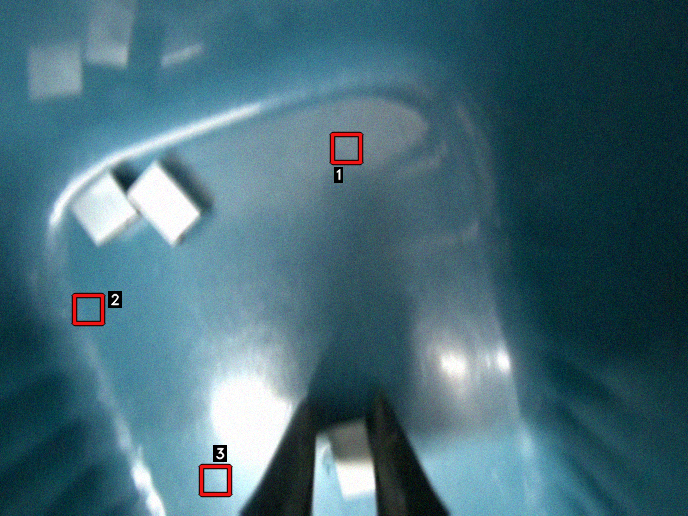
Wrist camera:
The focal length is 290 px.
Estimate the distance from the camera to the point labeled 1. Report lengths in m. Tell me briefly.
Close to 0.079m.
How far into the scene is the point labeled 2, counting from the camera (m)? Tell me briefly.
Somewhere near 0.088m.
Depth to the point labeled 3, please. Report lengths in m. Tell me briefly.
The camera is 0.099m from the point labeled 3.
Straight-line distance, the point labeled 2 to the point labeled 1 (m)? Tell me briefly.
About 0.089m, straight-line.
